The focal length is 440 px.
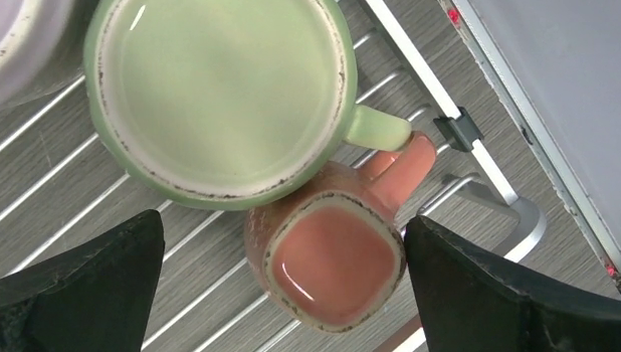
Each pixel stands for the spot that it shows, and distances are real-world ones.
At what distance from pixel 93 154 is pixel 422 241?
0.637ft

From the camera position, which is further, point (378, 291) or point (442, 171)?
point (442, 171)

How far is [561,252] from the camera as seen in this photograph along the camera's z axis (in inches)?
12.43

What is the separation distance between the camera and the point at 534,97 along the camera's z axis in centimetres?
33.6

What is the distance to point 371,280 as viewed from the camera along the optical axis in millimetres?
141

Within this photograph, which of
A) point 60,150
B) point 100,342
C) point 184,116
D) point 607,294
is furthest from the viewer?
point 607,294

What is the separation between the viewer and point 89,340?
93 millimetres

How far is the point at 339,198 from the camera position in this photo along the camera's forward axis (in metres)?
0.140

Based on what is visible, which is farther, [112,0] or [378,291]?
[378,291]

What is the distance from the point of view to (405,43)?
0.196m

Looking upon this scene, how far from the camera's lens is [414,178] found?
0.558 ft

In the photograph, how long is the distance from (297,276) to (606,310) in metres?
0.085

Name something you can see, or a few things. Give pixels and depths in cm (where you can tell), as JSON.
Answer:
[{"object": "smaller reddish-pink ceramic mug", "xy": [333, 262], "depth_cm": 13.9}, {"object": "pale green glazed ceramic mug", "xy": [222, 66], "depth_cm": 11.8}, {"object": "silver-white wire dish rack", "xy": [1, 227]}]

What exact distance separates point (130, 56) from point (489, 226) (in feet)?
0.856

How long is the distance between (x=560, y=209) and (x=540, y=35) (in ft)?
0.391

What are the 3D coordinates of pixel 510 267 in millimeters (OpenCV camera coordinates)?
(45, 20, 98)

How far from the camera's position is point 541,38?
28.8 centimetres

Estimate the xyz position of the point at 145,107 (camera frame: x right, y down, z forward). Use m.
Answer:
(-0.045, -0.019, 0.117)
